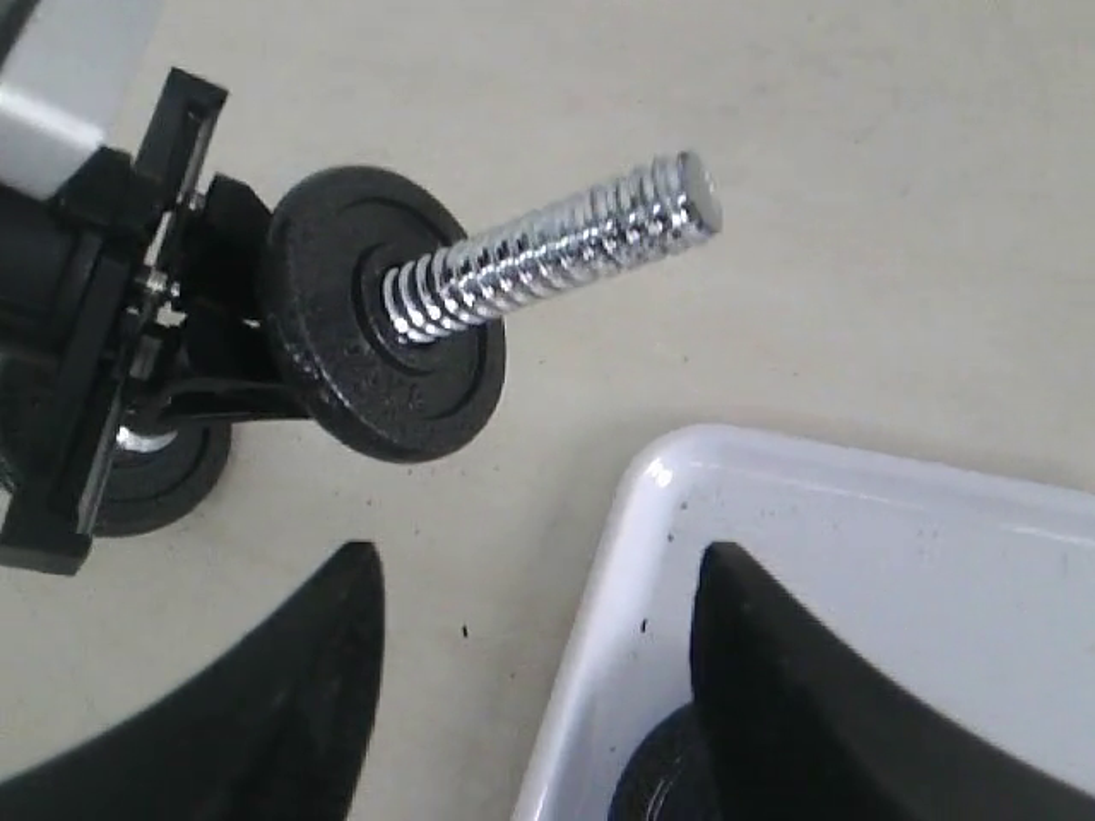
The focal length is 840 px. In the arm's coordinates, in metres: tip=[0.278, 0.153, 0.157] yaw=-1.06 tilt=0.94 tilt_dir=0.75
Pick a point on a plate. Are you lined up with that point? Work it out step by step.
Plate: at (657, 777)
Going straight down, the gripper lands at: (686, 747)
Gap right in the picture: about -0.009 m
Gap up in the picture: about -0.008 m
Picture right, in the arm's axes = (cos(yaw), sin(yaw)) = (cos(-1.06), sin(-1.06)) = (0.489, -0.872)
Picture up, in the arm's axes = (-sin(yaw), cos(yaw)) = (0.872, 0.489)
Move = gap right * picture right + gap up * picture up = -0.009 * (0.489, -0.872) + (-0.008) * (0.872, 0.489) = (-0.011, 0.004) m
Goal = tip + move = (0.278, 0.153) + (-0.011, 0.004) = (0.267, 0.157) m
Distance to move = sqrt((-0.011)^2 + 0.004^2) = 0.012 m
Lined up (within 0.02 m)? 0.012 < 0.02, so yes
